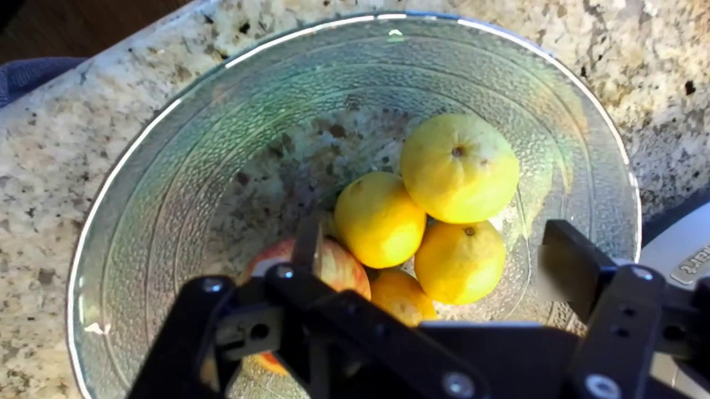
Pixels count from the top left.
How far away does the largest yellow fruit at (x=460, y=167) sit from the point where this was shot?
(A) 205 millimeters (B) 72 millimeters (C) 102 millimeters (D) 145 millimeters
Answer: A
For the log: distance between the apple at (x=344, y=266) and the largest yellow fruit at (x=460, y=167)?
(A) 167 millimeters (B) 86 millimeters (C) 45 millimeters (D) 323 millimeters
Answer: B
If I'm looking through this camera, how far away is pixel (x=156, y=156)?
(A) 171 millimeters (B) 329 millimeters
Answer: A
how far between pixel (x=667, y=322) and pixel (x=156, y=156)
(A) 358 millimeters (B) 188 millimeters
Answer: B
what's the real distance pixel (x=189, y=184) to the yellow fruits at (x=460, y=262)
(A) 92 millimeters (B) 29 millimeters (C) 162 millimeters (D) 52 millimeters
Answer: C
